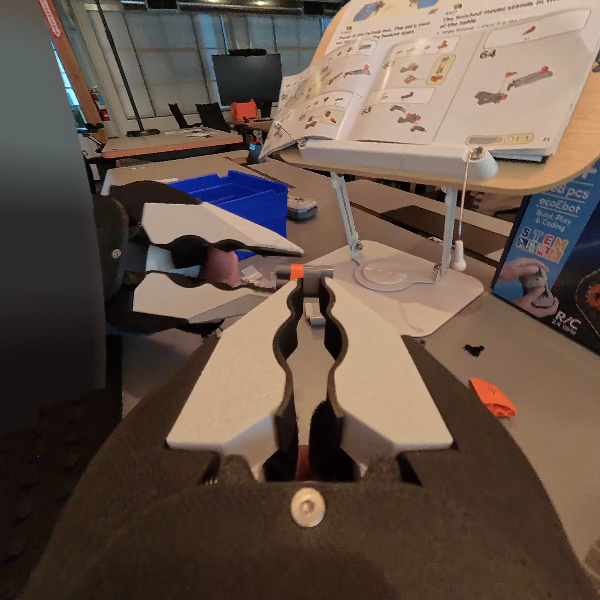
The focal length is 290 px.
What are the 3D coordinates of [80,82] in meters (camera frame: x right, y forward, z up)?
(-2.714, 3.775, 2.683)

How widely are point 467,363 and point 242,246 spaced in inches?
9.74

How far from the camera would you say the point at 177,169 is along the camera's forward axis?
134.7cm

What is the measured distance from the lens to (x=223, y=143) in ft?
5.765

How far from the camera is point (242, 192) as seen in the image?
0.609 metres

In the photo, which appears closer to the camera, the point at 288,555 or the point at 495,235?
the point at 288,555

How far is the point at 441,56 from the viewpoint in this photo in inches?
11.11

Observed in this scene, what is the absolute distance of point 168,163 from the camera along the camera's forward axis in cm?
151.8

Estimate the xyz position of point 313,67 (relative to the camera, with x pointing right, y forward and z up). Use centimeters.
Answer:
(1.8, 38.9, 30.5)

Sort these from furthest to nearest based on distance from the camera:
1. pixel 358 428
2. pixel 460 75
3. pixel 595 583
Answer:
pixel 460 75
pixel 595 583
pixel 358 428

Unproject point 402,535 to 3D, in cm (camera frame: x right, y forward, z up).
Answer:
(1.6, 4.5, -3.8)

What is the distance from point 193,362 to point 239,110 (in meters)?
6.024

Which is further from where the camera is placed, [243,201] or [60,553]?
[243,201]

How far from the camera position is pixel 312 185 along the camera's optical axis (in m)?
0.897

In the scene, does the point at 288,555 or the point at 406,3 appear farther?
the point at 406,3

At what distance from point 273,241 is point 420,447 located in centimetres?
12.5

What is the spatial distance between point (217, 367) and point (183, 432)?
2.0 centimetres

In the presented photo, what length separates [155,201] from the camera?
0.595 feet

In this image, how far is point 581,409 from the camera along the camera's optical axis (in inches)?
9.00

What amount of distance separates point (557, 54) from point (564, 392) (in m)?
0.276

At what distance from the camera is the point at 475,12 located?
0.279 meters

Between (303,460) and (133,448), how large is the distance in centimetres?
18.0

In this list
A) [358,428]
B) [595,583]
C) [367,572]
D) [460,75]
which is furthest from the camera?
[460,75]
